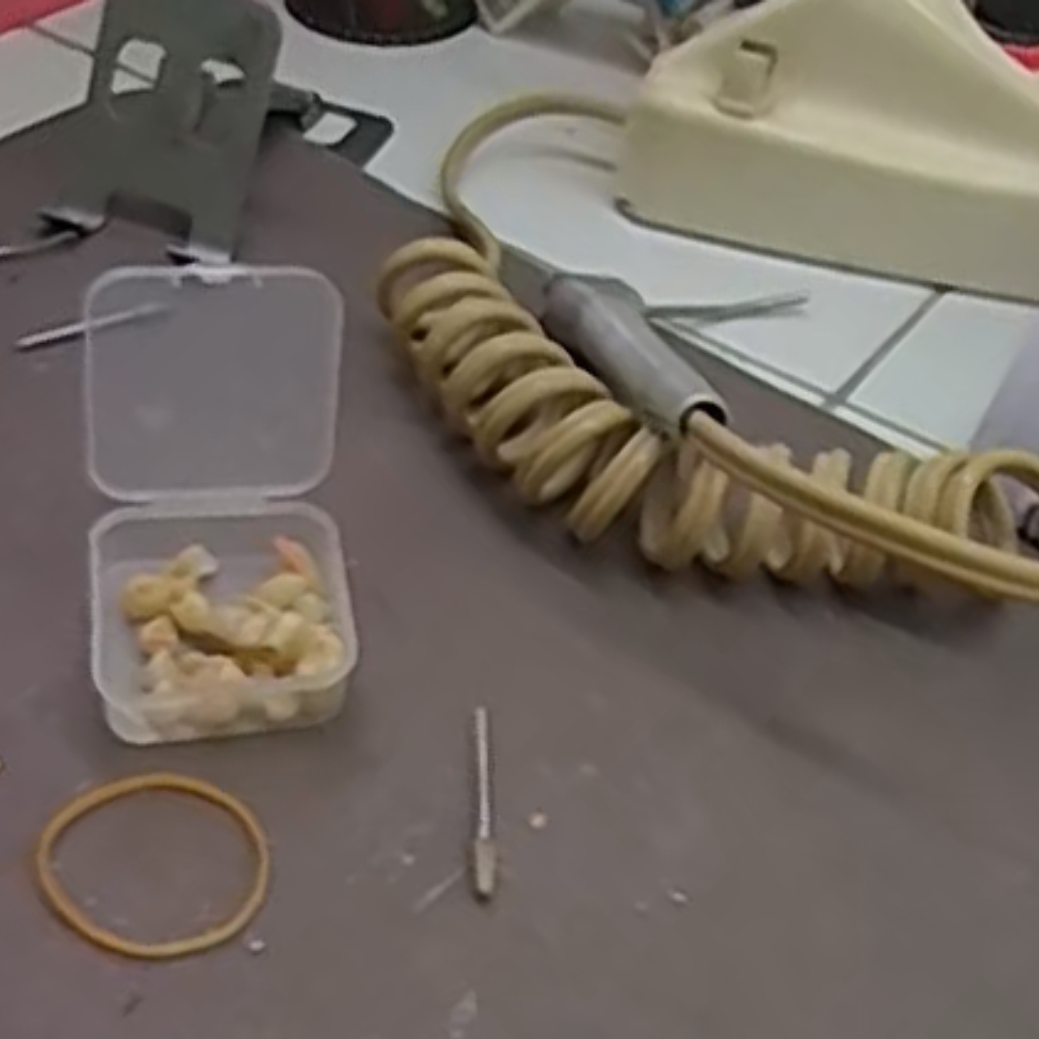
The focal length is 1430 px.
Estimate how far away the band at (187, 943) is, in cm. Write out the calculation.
Edge pixels: (31, 867), (272, 867)
Real size ≈ 4.8 cm
Size in pixels = 272 - 31 = 241 px
Depth = focal length * real size / size in pixels = 1430 * 4.8 / 241 = 28.5 cm
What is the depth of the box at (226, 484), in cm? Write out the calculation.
Edge pixels: (214, 265), (226, 736)
Real size ≈ 10.2 cm
Size in pixels = sqrt((226 - 214)^2 + (736 - 265)^2) = 471 px
Depth = focal length * real size / size in pixels = 1430 * 10.2 / 471 = 31.0 cm
